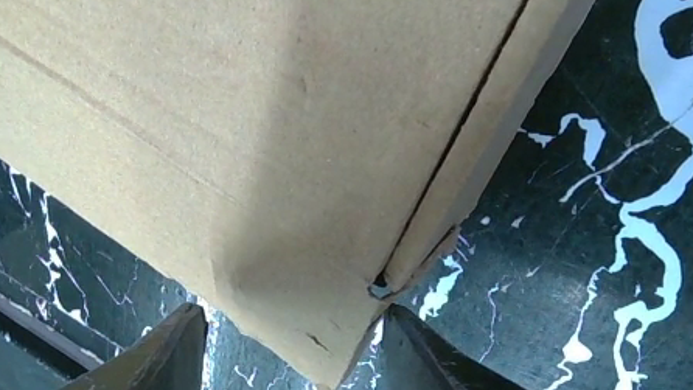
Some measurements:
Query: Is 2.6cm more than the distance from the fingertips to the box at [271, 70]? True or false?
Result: False.
